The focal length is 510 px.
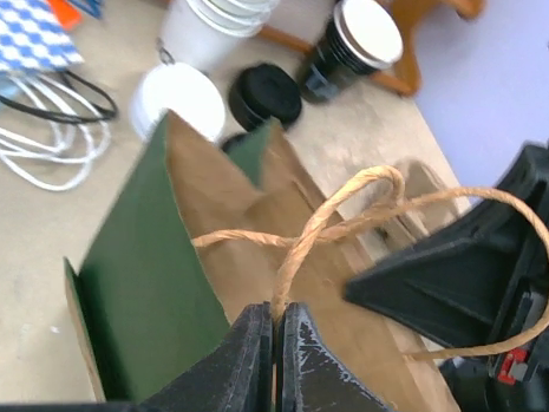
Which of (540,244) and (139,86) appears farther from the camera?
(139,86)

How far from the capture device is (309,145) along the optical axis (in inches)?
25.46

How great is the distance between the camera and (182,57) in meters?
0.537

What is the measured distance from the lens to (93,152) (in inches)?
19.09

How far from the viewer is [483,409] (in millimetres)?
533

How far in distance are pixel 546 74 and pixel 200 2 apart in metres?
0.497

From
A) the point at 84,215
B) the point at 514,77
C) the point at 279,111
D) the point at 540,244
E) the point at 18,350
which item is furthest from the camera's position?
the point at 514,77

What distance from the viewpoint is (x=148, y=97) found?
495mm

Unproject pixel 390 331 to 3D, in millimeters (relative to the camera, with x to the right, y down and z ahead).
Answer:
(63, 68, 271)

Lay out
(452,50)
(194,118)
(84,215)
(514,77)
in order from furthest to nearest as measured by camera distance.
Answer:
1. (452,50)
2. (514,77)
3. (194,118)
4. (84,215)

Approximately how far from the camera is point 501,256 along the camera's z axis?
0.229 meters

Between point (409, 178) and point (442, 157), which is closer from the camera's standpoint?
point (409, 178)

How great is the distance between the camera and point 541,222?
0.203 meters

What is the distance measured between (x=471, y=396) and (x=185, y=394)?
1.829 feet

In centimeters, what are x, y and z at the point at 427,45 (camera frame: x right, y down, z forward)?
(25.0, -26.0, 81.8)

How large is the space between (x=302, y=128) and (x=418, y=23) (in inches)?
11.81

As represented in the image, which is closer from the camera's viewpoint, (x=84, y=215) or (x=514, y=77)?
(x=84, y=215)

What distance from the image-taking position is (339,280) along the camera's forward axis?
27.3 centimetres

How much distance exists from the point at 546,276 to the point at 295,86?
0.456 metres

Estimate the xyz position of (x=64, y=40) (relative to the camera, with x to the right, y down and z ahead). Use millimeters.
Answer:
(-191, -150, 480)

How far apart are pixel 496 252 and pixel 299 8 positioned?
594mm

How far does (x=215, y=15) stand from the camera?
0.477 m

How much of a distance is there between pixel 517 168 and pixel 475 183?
0.620 m
